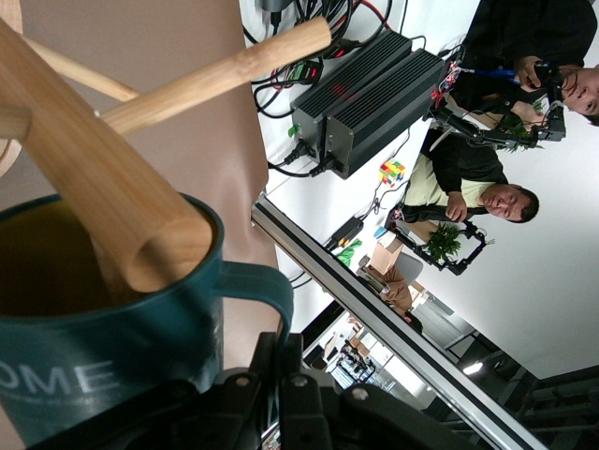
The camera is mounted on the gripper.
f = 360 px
### Can you tell how far pixel x=32, y=130 is from the camera?
Around 10.1 centimetres.

### Say which is nearer to the lens: pixel x=175, y=244 or pixel x=330, y=146.
Pixel x=175, y=244 is the nearer one.

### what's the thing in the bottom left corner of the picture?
a dark teal mug

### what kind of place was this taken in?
it looks like an indoor lab or workshop with robot arms and electronics on tables.

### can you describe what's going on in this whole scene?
a gripper is holding a teal mug by a wooden stand with pegs, on a brownish surface. next to it are black power boxes with lots of cables, and two people are sitting by robot arms and some green plants. the view is tilted sideways, with more of the room visible in the background.

### Which is further into the scene, pixel x=322, y=19 or pixel x=61, y=44?
That's pixel x=61, y=44.

### How far does the cup at x=104, y=361 lie from the point of view of this shot?
9.7 centimetres.

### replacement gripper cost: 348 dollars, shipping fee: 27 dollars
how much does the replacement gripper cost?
the replacement gripper costs 348 dollars.

